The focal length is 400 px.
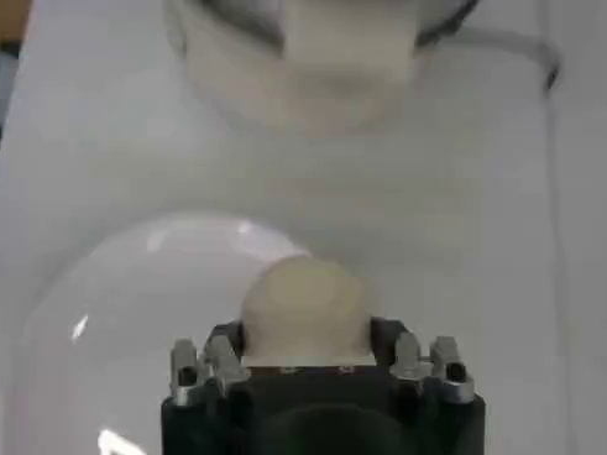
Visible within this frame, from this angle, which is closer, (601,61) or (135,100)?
(135,100)

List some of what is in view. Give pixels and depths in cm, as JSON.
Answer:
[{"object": "bun", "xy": [304, 309], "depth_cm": 18.1}]

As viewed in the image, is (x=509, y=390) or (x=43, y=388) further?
(x=509, y=390)

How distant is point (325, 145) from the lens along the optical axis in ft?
1.42

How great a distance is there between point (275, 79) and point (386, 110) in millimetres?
176

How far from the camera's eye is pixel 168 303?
1.186 ft

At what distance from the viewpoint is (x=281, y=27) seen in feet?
0.86

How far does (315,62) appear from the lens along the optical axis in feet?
0.77

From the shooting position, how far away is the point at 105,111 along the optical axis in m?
0.40

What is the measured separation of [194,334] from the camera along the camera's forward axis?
0.36 metres

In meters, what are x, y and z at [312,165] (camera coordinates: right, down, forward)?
(0.009, -0.065, 0.425)

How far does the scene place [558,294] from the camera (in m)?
0.44

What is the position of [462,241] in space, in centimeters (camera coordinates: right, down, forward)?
(16.9, 1.5, 43.4)

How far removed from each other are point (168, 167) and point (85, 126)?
0.09 metres

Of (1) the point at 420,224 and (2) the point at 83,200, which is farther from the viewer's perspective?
(1) the point at 420,224

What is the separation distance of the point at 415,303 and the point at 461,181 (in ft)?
0.48

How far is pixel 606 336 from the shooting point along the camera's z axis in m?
0.44

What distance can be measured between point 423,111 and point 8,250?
446mm
